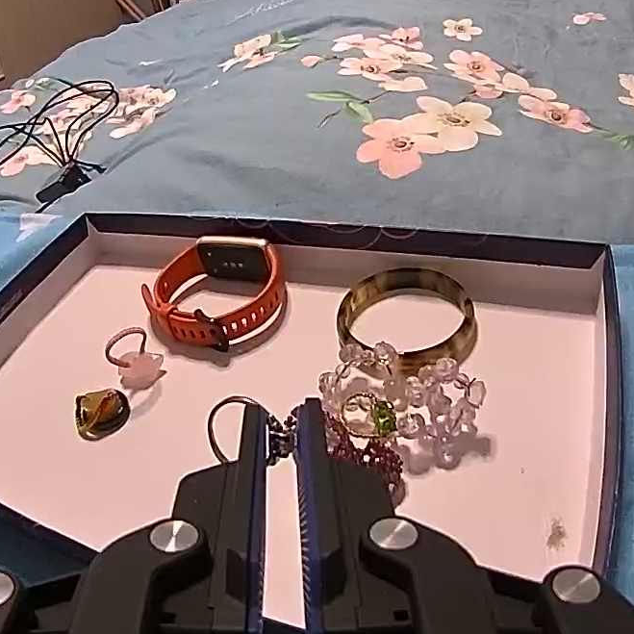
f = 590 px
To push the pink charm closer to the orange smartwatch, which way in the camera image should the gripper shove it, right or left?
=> right
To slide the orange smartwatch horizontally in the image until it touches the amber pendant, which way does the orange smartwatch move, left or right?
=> left
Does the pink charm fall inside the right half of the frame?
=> no
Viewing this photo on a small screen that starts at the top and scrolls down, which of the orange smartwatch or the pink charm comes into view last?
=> the pink charm
